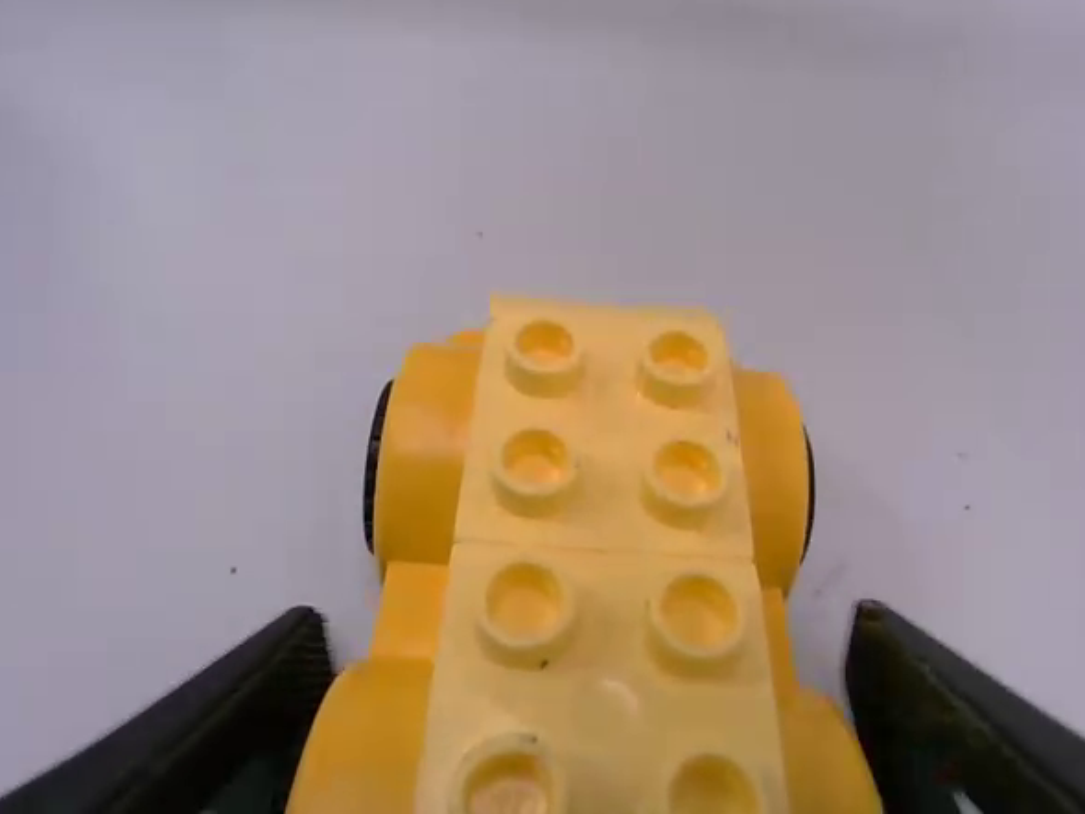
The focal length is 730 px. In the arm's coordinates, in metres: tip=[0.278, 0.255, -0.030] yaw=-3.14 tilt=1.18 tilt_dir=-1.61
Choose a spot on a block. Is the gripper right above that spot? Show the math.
Block: pixel (601, 686)
Going straight down, the gripper lands at: (586, 645)
Gap right in the image ~ -0.002 m
Gap up in the image ~ -0.015 m
Image right, in the arm's axes = (cos(yaw), sin(yaw)) = (cos(-3.14), sin(-3.14)) = (-1.000, -0.002)
Image up, in the arm's axes = (-sin(yaw), cos(yaw)) = (0.002, -1.000)
Move = gap right * image right + gap up * image up = -0.002 * (-1.000, -0.002) + (-0.015) * (0.002, -1.000) = (0.002, 0.015) m
Target = tip + move = (0.278, 0.255) + (0.002, 0.015) = (0.280, 0.270) m
Distance to move = sqrt(0.002**2 + 0.015**2) = 0.015 m
Lined up (within 0.02 m)? 0.015 < 0.02, so yes
